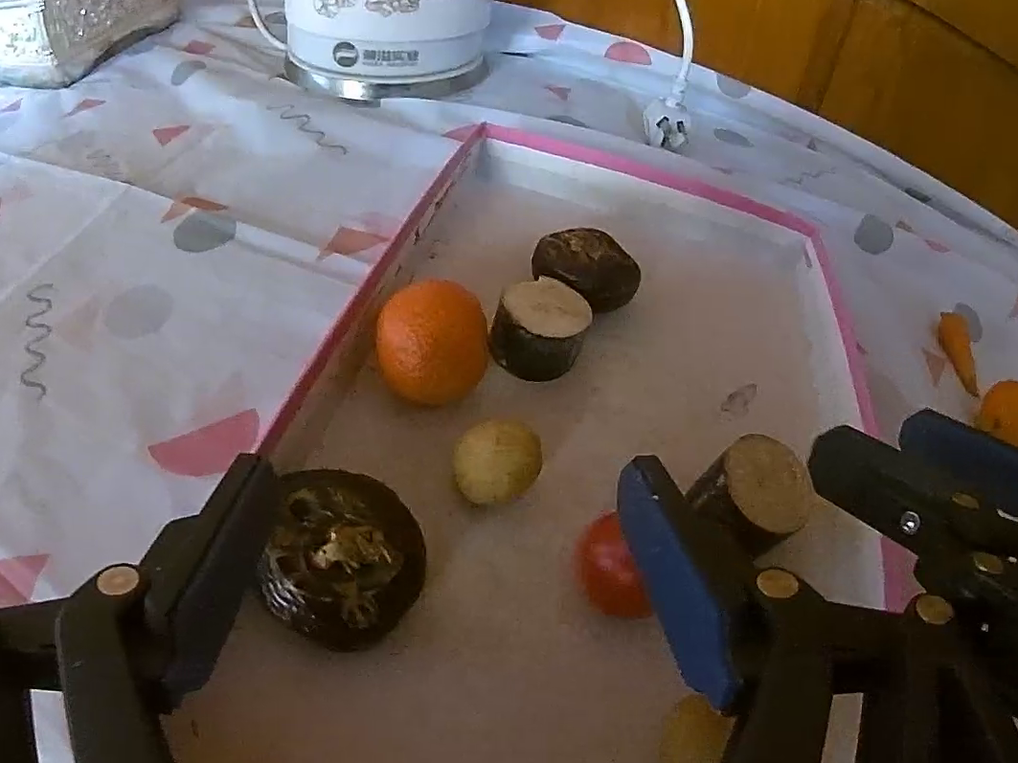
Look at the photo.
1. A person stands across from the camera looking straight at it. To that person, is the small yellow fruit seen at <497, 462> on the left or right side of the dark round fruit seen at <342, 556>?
left
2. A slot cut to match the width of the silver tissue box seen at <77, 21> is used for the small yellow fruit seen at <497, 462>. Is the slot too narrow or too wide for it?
too wide
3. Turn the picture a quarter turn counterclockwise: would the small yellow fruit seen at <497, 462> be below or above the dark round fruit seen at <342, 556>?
above
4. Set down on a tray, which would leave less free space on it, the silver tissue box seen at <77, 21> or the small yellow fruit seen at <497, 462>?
the silver tissue box
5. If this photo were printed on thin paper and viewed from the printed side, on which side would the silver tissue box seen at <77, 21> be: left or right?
left
